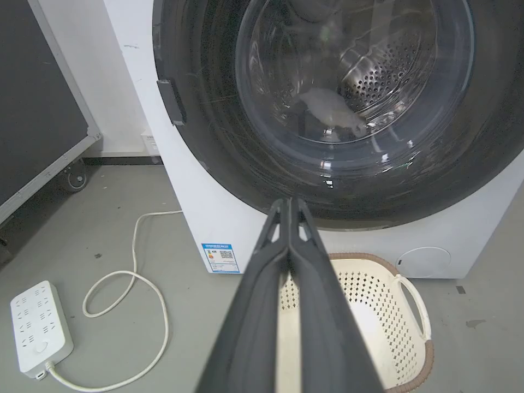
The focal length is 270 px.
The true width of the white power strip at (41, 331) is 115 mm.
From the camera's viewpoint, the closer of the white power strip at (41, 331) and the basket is the basket.
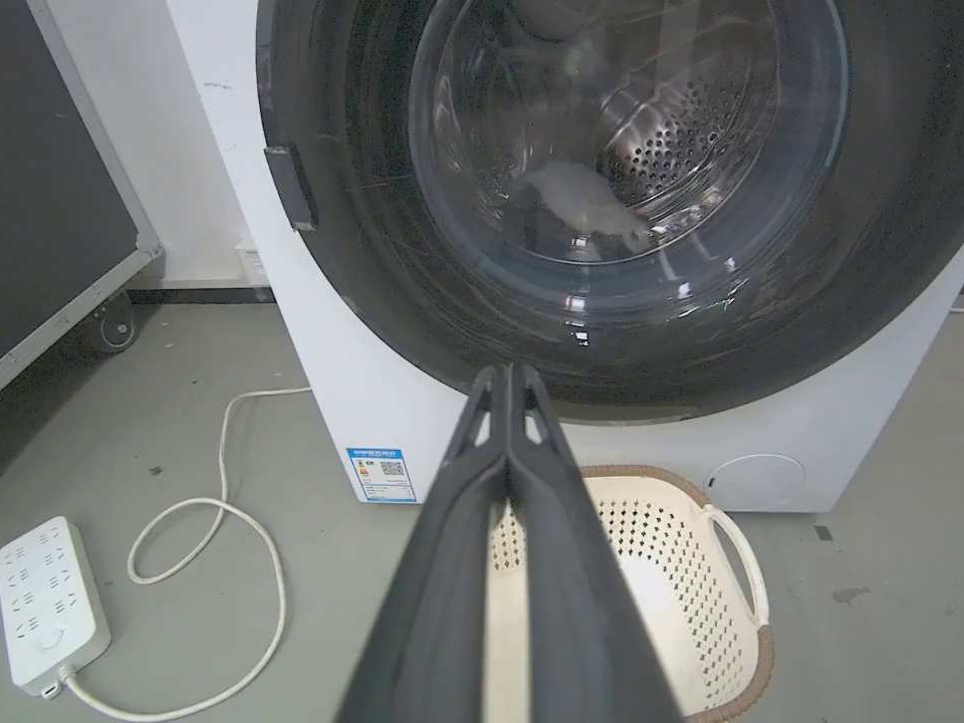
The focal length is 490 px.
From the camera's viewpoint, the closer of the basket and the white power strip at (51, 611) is the basket.
